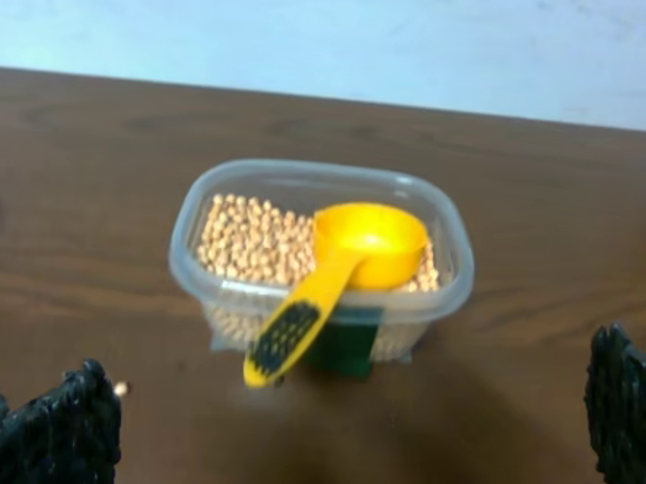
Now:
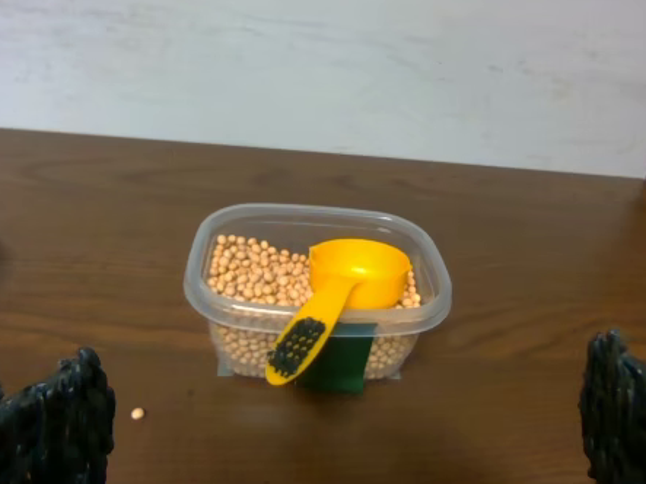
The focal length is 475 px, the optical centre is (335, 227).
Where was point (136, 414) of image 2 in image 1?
[121, 389]
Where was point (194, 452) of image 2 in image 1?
[179, 435]
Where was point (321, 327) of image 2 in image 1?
[315, 313]
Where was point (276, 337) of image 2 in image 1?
[266, 320]
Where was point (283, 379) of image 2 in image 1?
[263, 379]
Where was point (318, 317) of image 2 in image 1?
[314, 299]
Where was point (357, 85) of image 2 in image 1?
[385, 24]
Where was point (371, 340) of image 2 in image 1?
[375, 326]
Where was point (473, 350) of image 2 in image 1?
[495, 331]
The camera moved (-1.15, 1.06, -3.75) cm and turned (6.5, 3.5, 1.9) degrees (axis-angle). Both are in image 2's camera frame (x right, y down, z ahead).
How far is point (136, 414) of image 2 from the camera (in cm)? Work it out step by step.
Same point in image 1: (121, 389)
Lens distortion: small
Without the rotation = (121, 389) rotated by (-6.5, -3.5, -1.9) degrees = (80, 466)
Disparity in x = 80 - 136 = -56 px
Pixels from centre = 80 - 335 = -255 px
Depth = (focal length * move right - pixels from centre * move ahead) / disparity = (475 * (-1.15) - (-255) * (-3.75)) / (-56) = (-546.25 - 956.25) / (-56) = -1502.5 / (-56) = 26.8 cm
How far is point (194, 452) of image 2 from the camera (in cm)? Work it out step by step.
Same point in image 1: (179, 435)
Lens distortion: small
Without the rotation = (179, 435) rotated by (-6.5, -3.5, -1.9) degrees = (144, 515)
Disparity in y = 515 - 452 = 63 px
Pixels from centre = 515 - 227 = 288 px
Depth = (focal length * move down - pixels from centre * move ahead) / disparity = (475 * 1.06 - 288 * (-3.75)) / 63 = (503.5 - (-1080)) / 63 = 1583.5 / 63 = 25.1 cm
